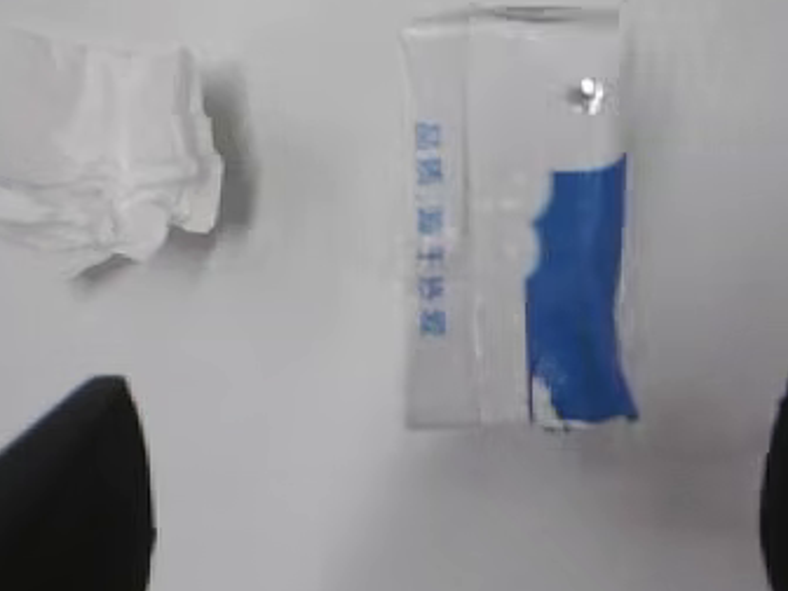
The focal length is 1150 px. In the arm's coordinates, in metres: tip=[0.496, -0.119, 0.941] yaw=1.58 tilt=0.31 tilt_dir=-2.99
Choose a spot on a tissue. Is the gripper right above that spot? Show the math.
Tissue: at (85, 153)
Spot straight below the gripper: (471, 357)
Error right in the picture ≈ -0.084 m
Error up in the picture ≈ 0.025 m
Picture right, in the arm's axes = (cos(yaw), sin(yaw)) = (cos(1.58), sin(1.58)) = (-0.009, 1.000)
Picture up, in the arm's axes = (-sin(yaw), cos(yaw)) = (-1.000, -0.009)
Move = error right × picture right + error up × picture up = -0.084 × (-0.009, 1.000) + 0.025 × (-1.000, -0.009) = (-0.024, -0.084) m
Target = tip + move = (0.496, -0.119) + (-0.024, -0.084) = (0.472, -0.203) m
Length of the move = √((-0.024)² + (-0.084)²) = 0.087 m
Lined up (within 0.02 m)? 0.087 ≥ 0.02, so no
